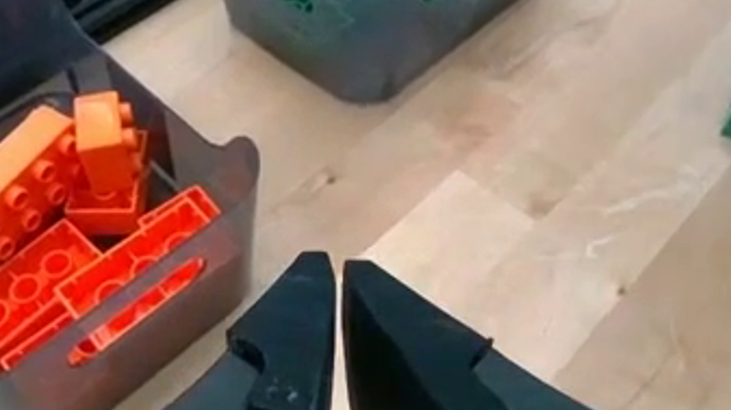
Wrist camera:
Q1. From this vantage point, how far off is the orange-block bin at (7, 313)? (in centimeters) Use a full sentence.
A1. The z-distance from the camera to the orange-block bin at (7, 313) is 28.5 centimeters.

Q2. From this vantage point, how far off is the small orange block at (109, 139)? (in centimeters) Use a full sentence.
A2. The z-distance from the camera to the small orange block at (109, 139) is 29.7 centimeters.

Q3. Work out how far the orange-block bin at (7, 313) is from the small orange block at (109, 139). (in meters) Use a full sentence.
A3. The distance of the orange-block bin at (7, 313) from the small orange block at (109, 139) is about 0.082 meters.

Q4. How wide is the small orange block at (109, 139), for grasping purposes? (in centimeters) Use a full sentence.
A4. For the small orange block at (109, 139), the width is 2.4 centimeters.

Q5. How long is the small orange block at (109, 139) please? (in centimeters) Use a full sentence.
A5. From one end to the other, the small orange block at (109, 139) is roughly 4.3 centimeters.

